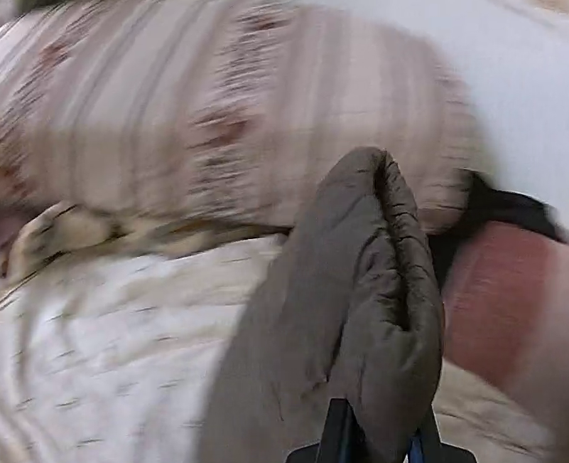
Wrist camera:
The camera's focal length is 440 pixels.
Is the point at (172, 339) in excess of 20 cm from the lens? Return JSON. Answer: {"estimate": true}
How much deeper does the point at (376, 25) sit in the image than the point at (60, 360)? Report lengths in cm. Return JSON. Answer: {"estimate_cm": 19.6}
Identify whichever of the point at (116, 219) and the point at (534, 116) lies farther from the camera. Return JSON. Answer: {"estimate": "point at (534, 116)"}
